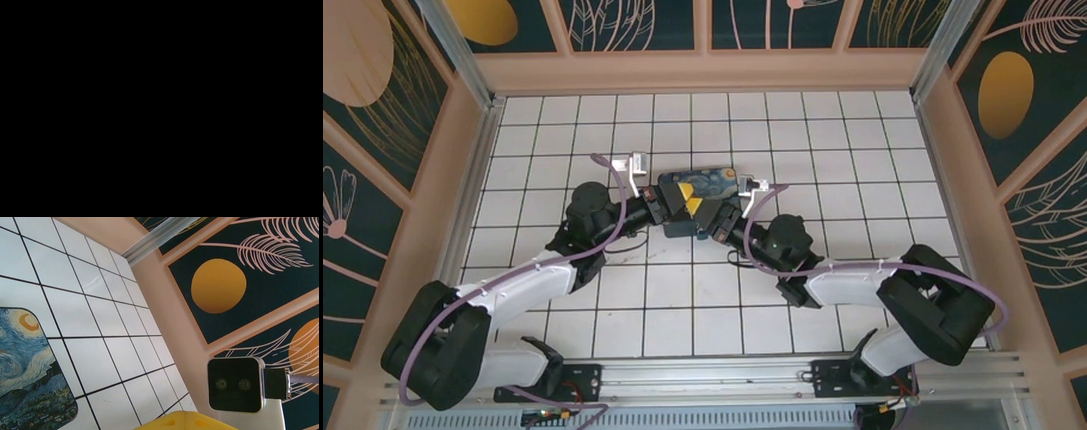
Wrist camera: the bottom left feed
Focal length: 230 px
With respect to the gripper tips, the lateral displacement of the swirl-painted box seen at (28, 384) is 6 inches left.
The axial distance from the jaws to the swirl-painted box seen at (28, 384) is 4 inches.
